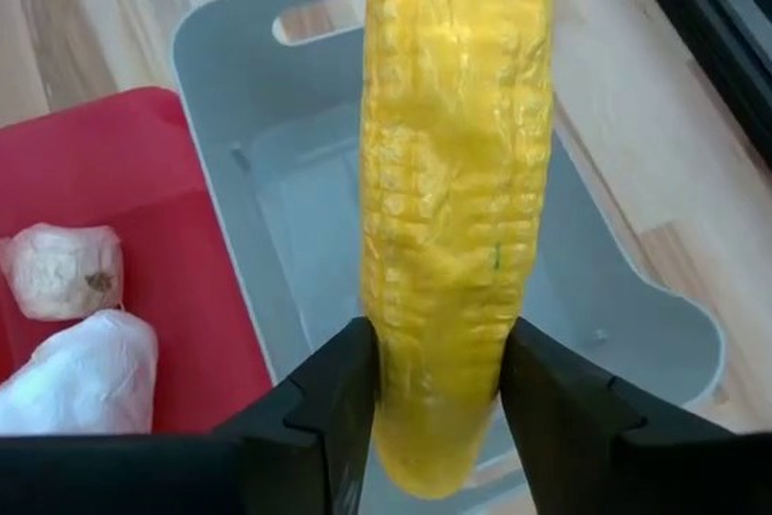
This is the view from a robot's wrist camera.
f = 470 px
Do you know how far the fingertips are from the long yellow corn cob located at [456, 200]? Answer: About 3.9 cm straight-line.
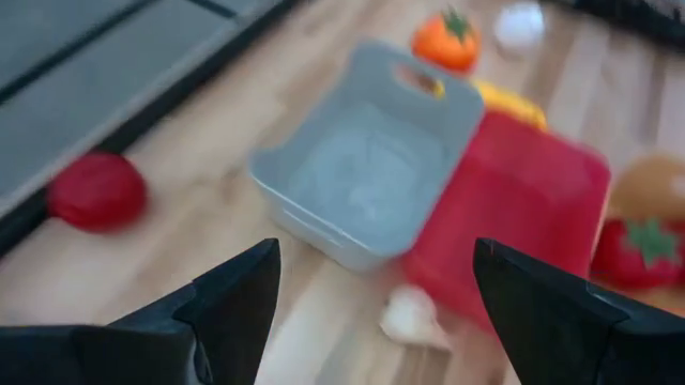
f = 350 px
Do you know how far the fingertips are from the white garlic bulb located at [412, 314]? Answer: About 16.8 cm straight-line.
